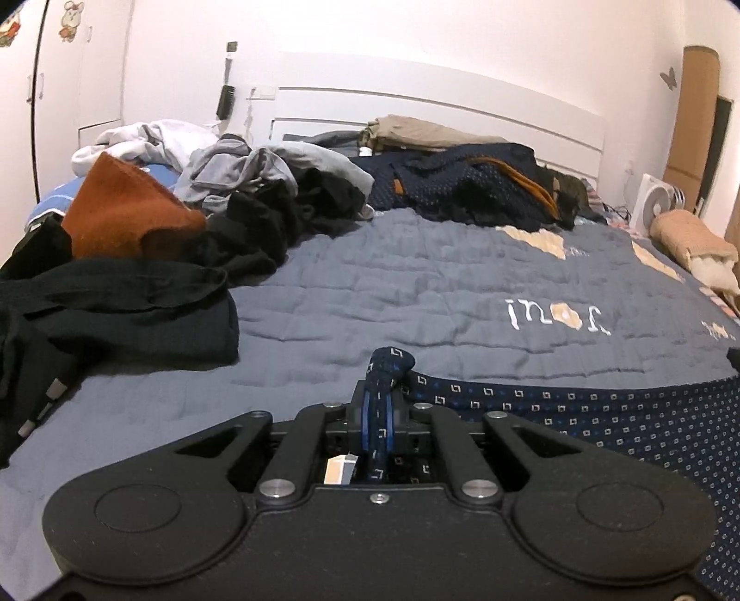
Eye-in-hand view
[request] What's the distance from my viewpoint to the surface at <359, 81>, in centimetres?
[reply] 140.9 cm
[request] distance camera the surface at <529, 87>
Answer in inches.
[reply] 54.5 in
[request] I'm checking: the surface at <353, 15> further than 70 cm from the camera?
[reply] Yes
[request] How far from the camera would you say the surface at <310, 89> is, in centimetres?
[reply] 143.7 cm
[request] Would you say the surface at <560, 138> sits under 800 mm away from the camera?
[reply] No
